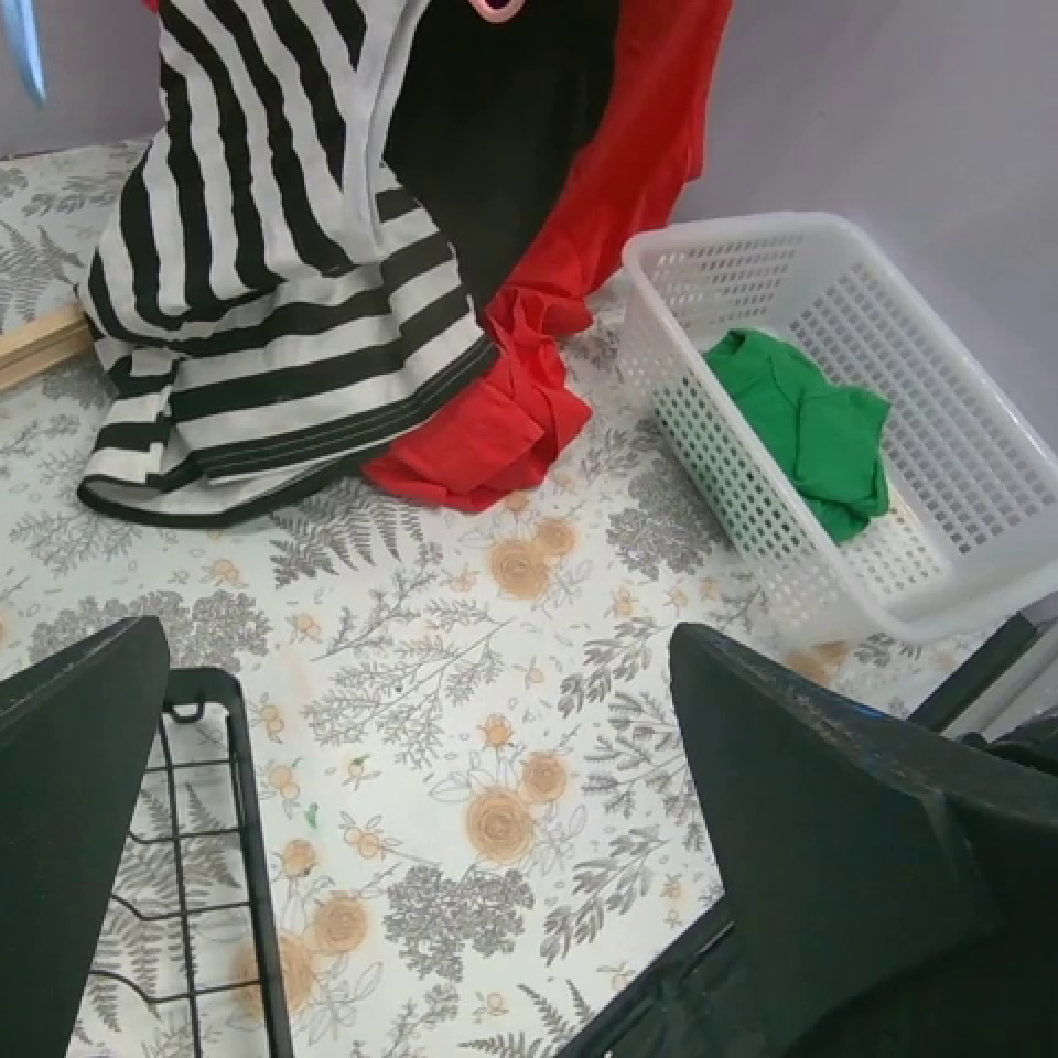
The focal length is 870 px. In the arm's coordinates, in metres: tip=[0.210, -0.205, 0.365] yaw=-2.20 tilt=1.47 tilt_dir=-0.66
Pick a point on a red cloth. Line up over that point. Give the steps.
Red cloth: pixel (497, 439)
Spot straight below the gripper: (213, 941)
Gap right in the image ≈ 0.136 m
Gap up in the image ≈ 0.302 m
Image right, in the arm's axes = (cos(yaw), sin(yaw)) = (cos(-2.20), sin(-2.20)) = (-0.589, -0.808)
Image up, in the arm's axes = (-sin(yaw), cos(yaw)) = (0.808, -0.589)
Move = gap right × image right + gap up × image up = 0.136 × (-0.589, -0.808) + 0.302 × (0.808, -0.589) = (0.164, -0.288) m
New position = tip + move = (0.210, -0.205) + (0.164, -0.288) = (0.374, -0.493) m
Distance to move = √(0.164² + (-0.288)²) = 0.331 m
Lined up before the move (within 0.02 m)? 0.331 ≥ 0.02, so no
